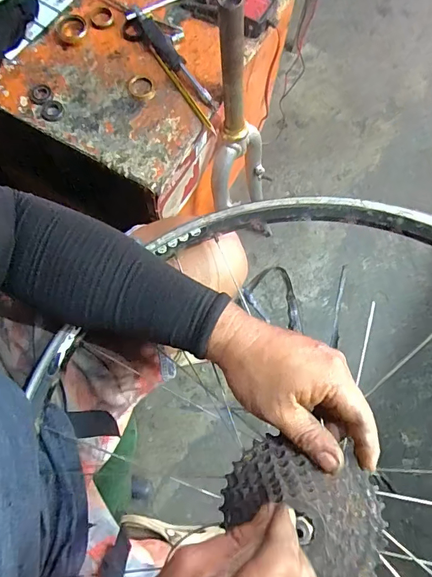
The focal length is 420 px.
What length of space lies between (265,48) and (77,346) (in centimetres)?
59.3

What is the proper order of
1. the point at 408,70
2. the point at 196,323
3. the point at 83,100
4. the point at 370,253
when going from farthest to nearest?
the point at 408,70 → the point at 370,253 → the point at 83,100 → the point at 196,323

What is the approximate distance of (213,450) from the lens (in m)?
0.93

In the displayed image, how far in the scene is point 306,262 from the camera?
1028 millimetres

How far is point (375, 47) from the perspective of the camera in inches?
47.10

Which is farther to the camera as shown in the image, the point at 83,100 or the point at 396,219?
the point at 83,100

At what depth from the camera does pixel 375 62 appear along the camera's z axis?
1.18 meters

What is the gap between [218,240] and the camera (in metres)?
0.45

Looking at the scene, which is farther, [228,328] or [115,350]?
[115,350]

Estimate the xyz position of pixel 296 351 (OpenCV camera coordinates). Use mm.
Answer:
(63, 50, 335)

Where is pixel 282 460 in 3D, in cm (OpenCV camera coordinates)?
(5.3, 13.6, 34.1)

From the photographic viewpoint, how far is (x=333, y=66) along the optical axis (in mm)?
1191

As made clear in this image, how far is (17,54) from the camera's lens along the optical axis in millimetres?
580

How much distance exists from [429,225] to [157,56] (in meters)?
0.43

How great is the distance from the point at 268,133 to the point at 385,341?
0.59 metres

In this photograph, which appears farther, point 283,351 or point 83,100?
point 83,100

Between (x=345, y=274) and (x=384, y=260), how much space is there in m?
0.10

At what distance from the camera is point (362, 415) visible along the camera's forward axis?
0.33 metres

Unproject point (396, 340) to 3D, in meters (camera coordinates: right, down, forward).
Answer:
(0.420, 0.121, 0.996)

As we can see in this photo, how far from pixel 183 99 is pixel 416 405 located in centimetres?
81.2

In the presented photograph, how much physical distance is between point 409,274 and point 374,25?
0.76 metres

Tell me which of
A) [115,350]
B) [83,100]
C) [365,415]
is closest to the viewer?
[365,415]

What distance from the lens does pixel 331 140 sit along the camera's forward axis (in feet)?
3.69
